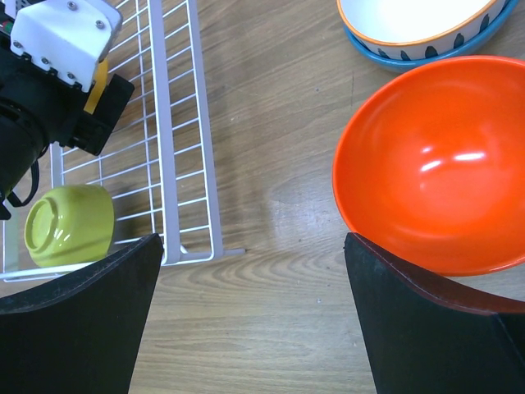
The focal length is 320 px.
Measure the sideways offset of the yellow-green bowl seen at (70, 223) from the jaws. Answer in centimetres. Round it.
19 centimetres left

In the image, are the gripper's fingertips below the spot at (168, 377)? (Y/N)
N

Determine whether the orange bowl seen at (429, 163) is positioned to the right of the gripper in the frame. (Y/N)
Y

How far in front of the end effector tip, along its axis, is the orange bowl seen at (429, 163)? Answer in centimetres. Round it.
6 centimetres

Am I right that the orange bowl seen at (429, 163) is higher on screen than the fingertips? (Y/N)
Y

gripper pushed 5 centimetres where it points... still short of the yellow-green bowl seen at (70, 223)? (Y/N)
Y

